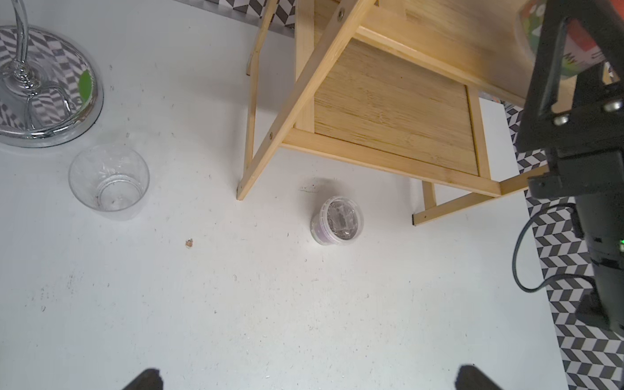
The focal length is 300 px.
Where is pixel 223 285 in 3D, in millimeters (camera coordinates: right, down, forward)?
(-122, 118, 403)

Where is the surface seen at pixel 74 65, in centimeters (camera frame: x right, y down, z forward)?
(-31.3, -15.9, 37.9)

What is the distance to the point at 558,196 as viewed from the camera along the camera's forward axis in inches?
7.54

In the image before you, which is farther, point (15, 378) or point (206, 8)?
point (206, 8)

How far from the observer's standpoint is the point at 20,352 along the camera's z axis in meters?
0.292

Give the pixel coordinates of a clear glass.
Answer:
(109, 185)

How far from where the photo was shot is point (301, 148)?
0.310 metres

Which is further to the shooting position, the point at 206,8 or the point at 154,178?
the point at 206,8

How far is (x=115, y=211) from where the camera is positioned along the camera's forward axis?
36.6cm

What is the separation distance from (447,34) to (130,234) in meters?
0.395

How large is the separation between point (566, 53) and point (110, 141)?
1.554 feet

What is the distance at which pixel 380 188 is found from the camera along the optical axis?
0.584 m

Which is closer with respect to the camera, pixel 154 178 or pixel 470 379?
pixel 470 379

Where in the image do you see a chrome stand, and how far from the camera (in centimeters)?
(22, 83), 34.7 centimeters

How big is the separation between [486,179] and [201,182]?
15.66 inches

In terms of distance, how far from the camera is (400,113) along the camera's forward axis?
0.402 meters

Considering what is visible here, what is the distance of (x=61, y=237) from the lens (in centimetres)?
33.6

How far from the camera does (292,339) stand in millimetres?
427

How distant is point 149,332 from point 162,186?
17.7cm
